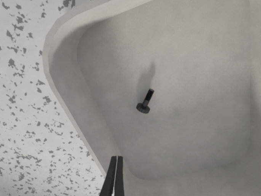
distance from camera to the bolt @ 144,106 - 0.19 m
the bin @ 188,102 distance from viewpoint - 0.21 m
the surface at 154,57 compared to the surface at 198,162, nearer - the surface at 154,57
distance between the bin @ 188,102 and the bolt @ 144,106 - 0.07 m
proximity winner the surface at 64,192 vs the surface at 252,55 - the surface at 252,55
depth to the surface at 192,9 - 0.16 m
